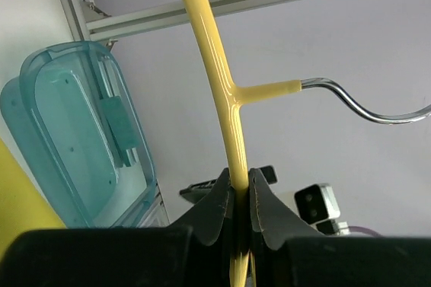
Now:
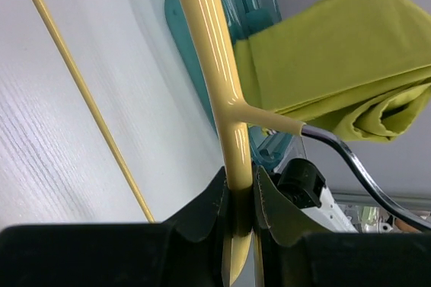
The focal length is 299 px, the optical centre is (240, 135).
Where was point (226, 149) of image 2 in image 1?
moved
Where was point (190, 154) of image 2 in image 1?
hidden
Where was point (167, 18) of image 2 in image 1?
[2, 110]
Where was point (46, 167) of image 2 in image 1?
out of view
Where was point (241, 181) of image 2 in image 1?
moved
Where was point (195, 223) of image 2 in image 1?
on the gripper
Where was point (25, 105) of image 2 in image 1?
out of view
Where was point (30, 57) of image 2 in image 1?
out of view
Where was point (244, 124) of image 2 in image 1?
moved
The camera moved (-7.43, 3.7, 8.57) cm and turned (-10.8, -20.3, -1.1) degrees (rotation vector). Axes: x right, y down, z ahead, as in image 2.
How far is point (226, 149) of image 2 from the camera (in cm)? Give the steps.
Same point in image 1: it moved, so can't triangulate
Depth ≈ 11.0 cm
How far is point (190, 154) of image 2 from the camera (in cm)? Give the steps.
Same point in image 1: hidden, so can't triangulate
Depth ≈ 47.5 cm
